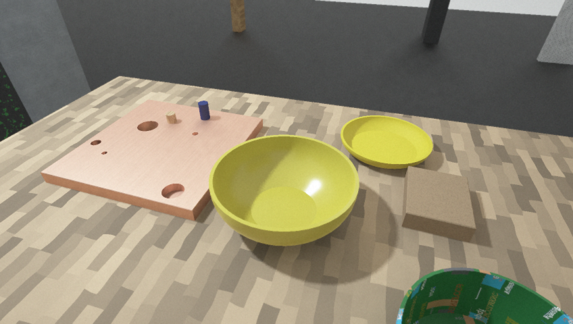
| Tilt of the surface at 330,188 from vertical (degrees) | 51 |
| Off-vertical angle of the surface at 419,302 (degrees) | 10 |
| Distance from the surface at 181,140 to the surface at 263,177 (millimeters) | 119 |
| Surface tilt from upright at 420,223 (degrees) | 0 |
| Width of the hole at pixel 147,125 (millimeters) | 26 |
